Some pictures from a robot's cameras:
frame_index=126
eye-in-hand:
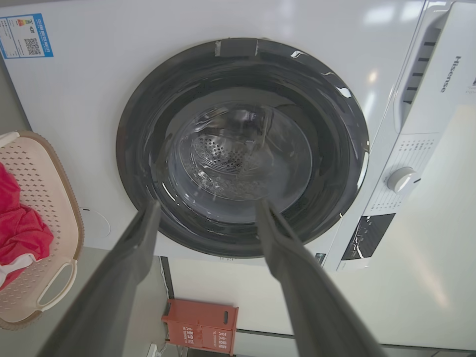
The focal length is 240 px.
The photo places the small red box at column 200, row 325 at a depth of 1.857 meters.
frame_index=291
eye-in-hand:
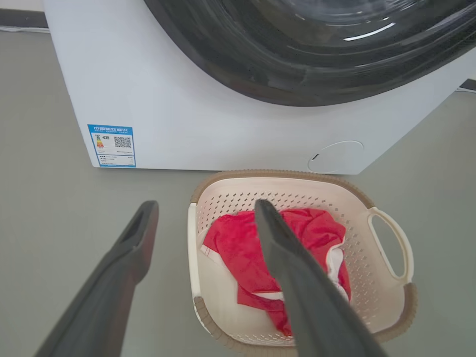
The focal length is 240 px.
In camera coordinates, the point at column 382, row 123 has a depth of 0.512 meters.
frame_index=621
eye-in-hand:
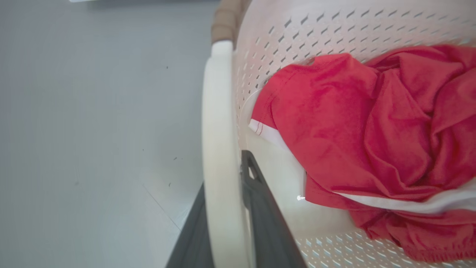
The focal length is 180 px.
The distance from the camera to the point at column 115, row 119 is 0.198 meters.
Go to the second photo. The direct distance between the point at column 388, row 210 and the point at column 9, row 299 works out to 0.818 meters.
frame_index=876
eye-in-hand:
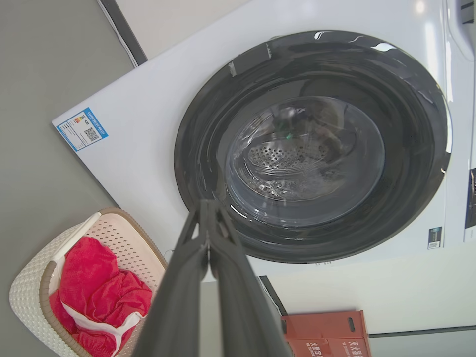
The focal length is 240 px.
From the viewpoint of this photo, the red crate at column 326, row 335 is 1.780 meters away.
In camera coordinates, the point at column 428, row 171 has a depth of 0.480 meters.
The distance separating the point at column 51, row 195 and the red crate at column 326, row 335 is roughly 1.984 meters.
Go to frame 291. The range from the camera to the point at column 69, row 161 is 0.510 meters.
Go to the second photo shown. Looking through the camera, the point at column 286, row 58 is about 0.338 meters away.
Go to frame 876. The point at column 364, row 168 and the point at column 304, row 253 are 0.248 meters apart.
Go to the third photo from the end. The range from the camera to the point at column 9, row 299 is 0.344 meters.
